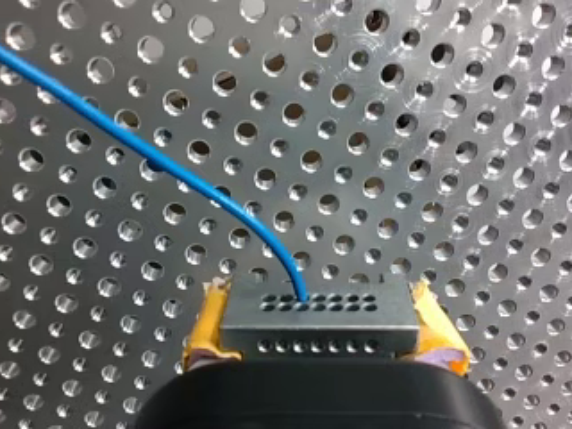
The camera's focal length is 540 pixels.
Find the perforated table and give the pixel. <517, 134>
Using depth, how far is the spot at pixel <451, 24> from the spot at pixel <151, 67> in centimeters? 11.2 cm
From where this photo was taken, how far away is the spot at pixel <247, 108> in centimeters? 20.8 cm
